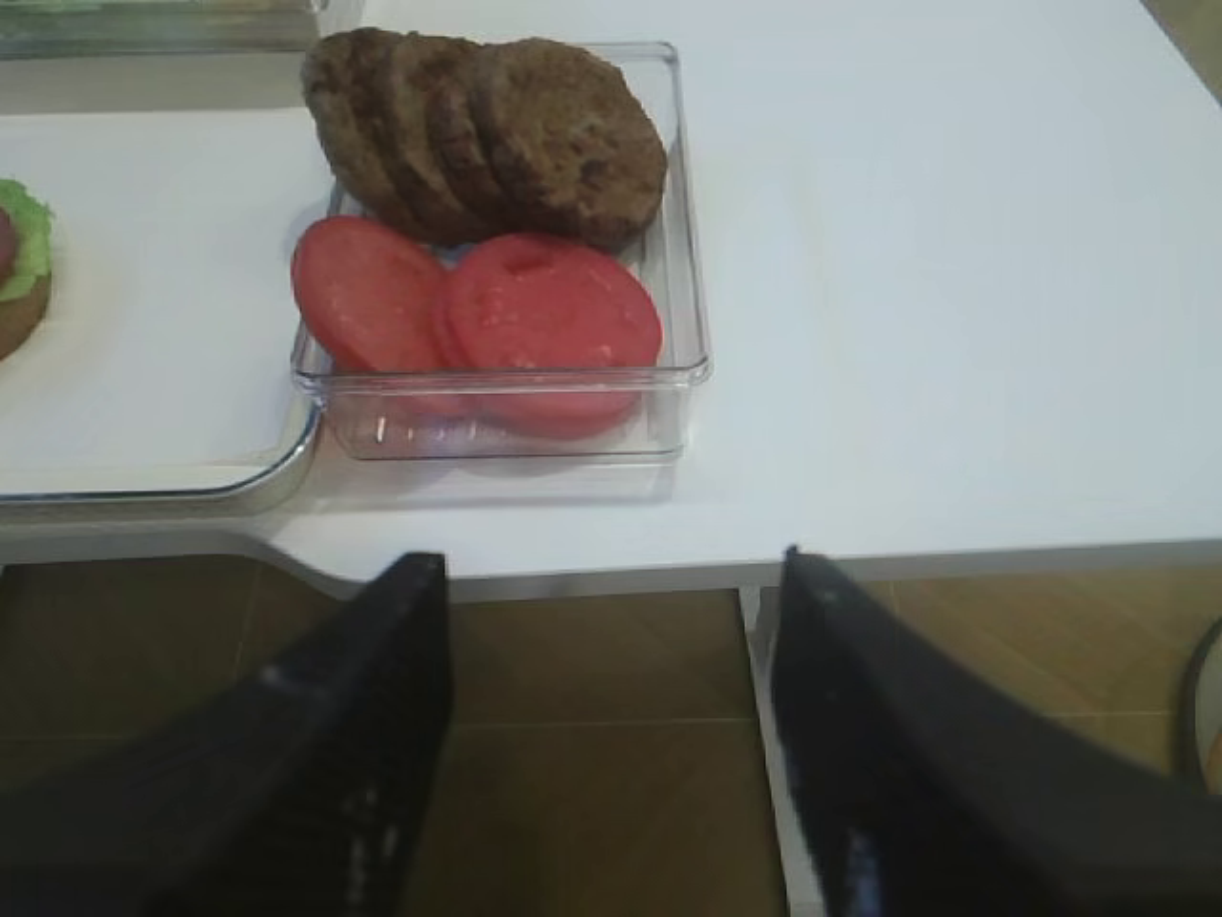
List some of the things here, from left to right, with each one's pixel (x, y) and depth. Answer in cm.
- red tomato slice: [8, 235], 35.8 cm
- brown burger patty: [20, 318], 35.3 cm
- white tray: [157, 367], 35.4 cm
- brown burger patty: [338, 75], 34.7 cm
- red tomato slice: [365, 291], 30.9 cm
- brown burger patty: [419, 65], 36.4 cm
- clear plastic container: [447, 415], 31.0 cm
- brown burger patty: [453, 134], 34.7 cm
- red tomato slice: [518, 300], 33.4 cm
- brown burger patty: [566, 138], 36.8 cm

